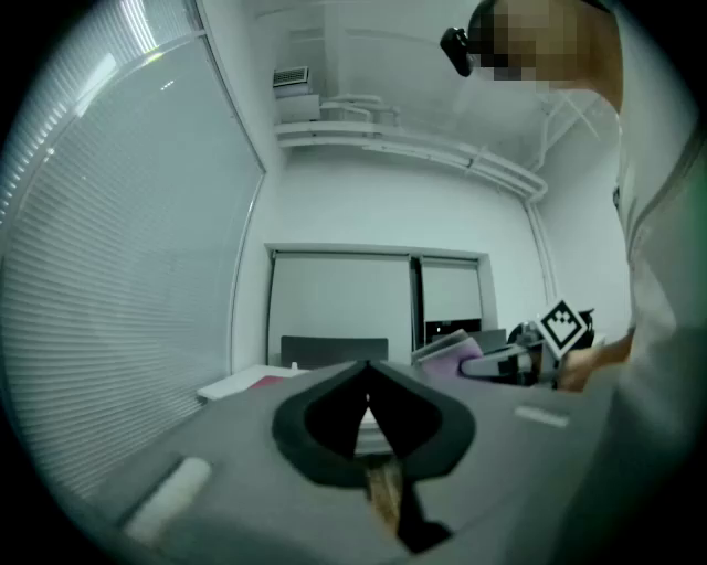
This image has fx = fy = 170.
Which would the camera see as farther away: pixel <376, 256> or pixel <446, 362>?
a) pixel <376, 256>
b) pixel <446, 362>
a)

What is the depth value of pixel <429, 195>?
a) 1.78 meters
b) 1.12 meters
a)

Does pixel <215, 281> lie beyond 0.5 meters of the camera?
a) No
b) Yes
b)

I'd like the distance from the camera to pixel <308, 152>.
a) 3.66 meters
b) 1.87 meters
b)

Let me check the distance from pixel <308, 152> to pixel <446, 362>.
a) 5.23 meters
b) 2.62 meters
b)

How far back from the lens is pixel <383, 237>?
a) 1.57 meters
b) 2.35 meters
a)

